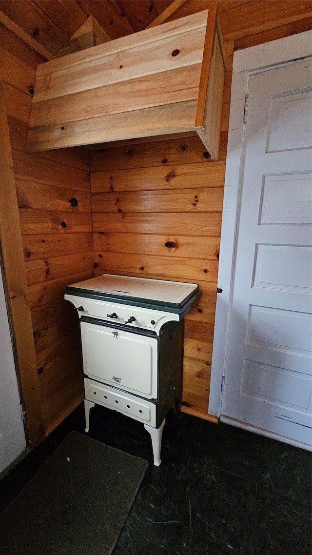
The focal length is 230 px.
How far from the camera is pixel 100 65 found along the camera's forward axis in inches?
40.0

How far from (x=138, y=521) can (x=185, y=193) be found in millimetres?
1646

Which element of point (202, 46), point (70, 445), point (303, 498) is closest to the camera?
point (202, 46)

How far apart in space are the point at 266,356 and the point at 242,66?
1.54 metres

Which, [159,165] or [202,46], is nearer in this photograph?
[202,46]

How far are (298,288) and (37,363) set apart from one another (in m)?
1.53

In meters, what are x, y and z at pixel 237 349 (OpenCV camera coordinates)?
(0.50, 0.44, 1.44)

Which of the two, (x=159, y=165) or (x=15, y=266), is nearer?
(x=15, y=266)

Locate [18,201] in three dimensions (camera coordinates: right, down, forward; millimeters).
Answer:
(-690, -382, 1172)

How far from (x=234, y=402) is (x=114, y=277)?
45.2 inches

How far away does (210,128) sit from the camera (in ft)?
3.33

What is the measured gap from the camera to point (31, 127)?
1179 mm

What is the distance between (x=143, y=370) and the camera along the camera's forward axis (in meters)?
1.21

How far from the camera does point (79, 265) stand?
1.63 m

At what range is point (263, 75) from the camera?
1129 millimetres

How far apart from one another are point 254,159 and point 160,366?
1.17m

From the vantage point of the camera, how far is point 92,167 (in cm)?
161

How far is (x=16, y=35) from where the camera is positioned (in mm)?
1070

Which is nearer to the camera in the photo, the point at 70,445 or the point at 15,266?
the point at 15,266

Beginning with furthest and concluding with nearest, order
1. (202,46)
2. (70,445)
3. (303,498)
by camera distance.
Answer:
(70,445) > (303,498) > (202,46)

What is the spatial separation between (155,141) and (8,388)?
1.61 metres

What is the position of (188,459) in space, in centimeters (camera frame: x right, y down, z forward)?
(19, 105, 135)

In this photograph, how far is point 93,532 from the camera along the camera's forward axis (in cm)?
102
